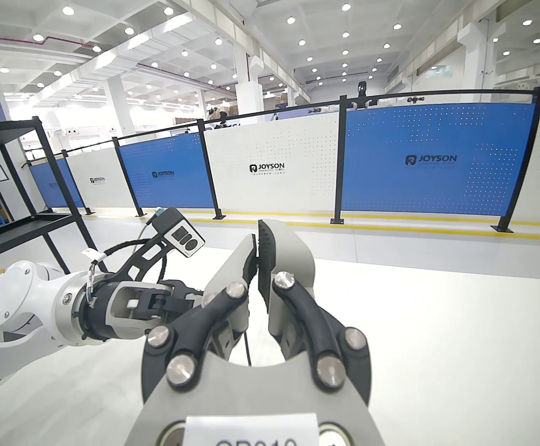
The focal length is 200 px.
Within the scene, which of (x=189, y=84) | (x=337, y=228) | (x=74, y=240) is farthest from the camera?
(x=189, y=84)

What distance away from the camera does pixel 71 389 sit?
31.3 cm

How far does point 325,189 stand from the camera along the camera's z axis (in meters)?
2.16

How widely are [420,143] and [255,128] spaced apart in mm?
1558

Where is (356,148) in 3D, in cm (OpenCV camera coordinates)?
(90.3, -70.2, 186.7)

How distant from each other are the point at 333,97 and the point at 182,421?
306.37 inches

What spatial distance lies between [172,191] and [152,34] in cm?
298.1

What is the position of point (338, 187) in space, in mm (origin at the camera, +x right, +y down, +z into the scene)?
(799, -361, 2060)

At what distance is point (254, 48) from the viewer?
416.6 cm

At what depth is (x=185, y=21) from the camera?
3.12 m

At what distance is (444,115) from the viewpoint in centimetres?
154.1

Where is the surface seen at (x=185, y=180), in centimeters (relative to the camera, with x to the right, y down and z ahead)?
(-102.8, -57.8, 280.3)

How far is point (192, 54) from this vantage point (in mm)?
4353

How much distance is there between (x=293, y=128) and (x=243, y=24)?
11.444ft

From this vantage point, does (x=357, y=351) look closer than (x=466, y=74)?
Yes

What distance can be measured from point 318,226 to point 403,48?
20.526ft

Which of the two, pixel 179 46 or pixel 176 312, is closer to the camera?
pixel 176 312

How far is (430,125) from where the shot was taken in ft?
5.25

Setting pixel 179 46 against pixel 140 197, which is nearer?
pixel 140 197

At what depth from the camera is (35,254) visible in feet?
6.86

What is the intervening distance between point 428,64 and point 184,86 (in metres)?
6.48

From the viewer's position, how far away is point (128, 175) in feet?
10.06

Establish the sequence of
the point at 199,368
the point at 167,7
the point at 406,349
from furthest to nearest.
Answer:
the point at 167,7 > the point at 406,349 > the point at 199,368
